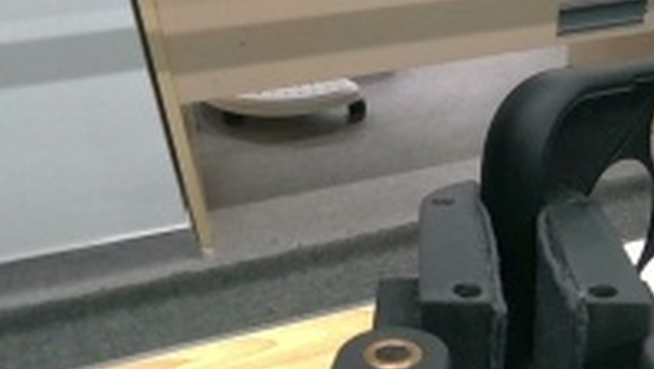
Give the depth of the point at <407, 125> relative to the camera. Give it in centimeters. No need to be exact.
The point at <407, 125> lies at roughly 188 centimeters from the camera.
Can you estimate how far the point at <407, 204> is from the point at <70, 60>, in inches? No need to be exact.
The straight-line distance between the point at <70, 60> and the point at <407, 204> is 29 inches.
